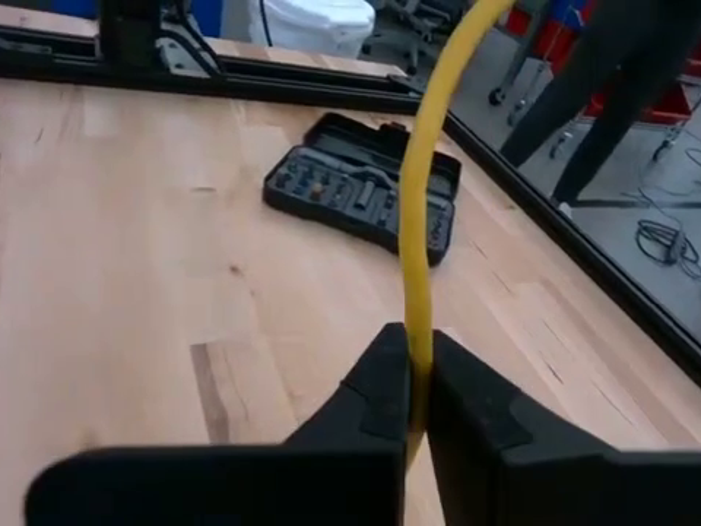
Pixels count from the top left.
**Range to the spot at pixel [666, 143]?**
332.5 cm

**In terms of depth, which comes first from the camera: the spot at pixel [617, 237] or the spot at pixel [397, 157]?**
the spot at pixel [397, 157]

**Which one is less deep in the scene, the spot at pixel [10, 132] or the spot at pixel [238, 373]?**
the spot at pixel [238, 373]

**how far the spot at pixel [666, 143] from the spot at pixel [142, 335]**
400.3 cm

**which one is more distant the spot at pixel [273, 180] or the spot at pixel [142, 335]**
the spot at pixel [273, 180]

